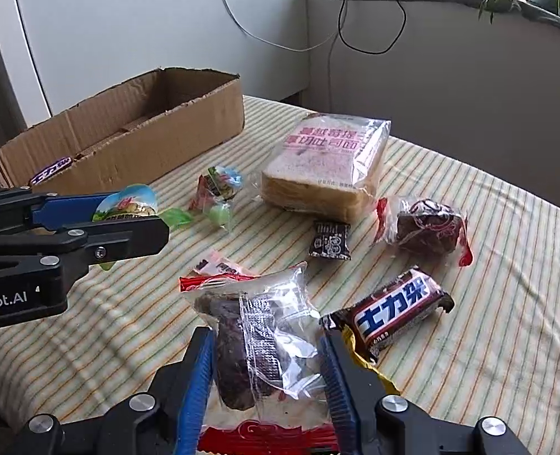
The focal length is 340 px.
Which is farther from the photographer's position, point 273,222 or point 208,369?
point 273,222

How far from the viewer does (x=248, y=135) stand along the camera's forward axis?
14.58 inches

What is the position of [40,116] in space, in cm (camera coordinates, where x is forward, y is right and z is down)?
(35.8, -31.5, -15.5)

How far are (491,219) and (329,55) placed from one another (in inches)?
24.47

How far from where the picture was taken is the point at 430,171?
1.007 feet

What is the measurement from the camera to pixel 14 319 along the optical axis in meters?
0.080

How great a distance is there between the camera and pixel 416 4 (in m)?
0.543

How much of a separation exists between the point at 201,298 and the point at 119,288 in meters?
0.117

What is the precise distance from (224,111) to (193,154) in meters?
0.054

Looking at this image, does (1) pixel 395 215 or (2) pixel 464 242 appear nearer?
(2) pixel 464 242

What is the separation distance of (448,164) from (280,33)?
536 mm

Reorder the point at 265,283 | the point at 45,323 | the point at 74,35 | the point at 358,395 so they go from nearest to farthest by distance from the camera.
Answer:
the point at 358,395 → the point at 265,283 → the point at 45,323 → the point at 74,35

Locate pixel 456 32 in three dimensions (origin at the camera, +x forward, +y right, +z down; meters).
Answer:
(0.524, 0.347, -0.385)

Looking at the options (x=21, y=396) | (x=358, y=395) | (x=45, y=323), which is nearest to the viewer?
(x=358, y=395)

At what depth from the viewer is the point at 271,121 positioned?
15.36 inches

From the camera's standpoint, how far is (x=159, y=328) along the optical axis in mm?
190

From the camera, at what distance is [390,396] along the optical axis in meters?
0.077

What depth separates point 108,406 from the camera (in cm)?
15.0

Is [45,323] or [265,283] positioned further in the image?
[45,323]

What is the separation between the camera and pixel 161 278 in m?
0.220

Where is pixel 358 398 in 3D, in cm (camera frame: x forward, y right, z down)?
(7.8, 2.1, 4.3)

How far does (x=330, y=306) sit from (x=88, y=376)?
15.3 cm

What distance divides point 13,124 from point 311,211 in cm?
51.0
